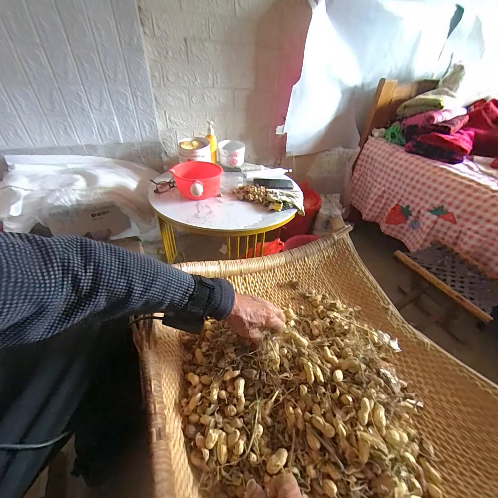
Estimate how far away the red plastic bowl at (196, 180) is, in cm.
86.8
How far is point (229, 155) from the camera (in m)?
1.041
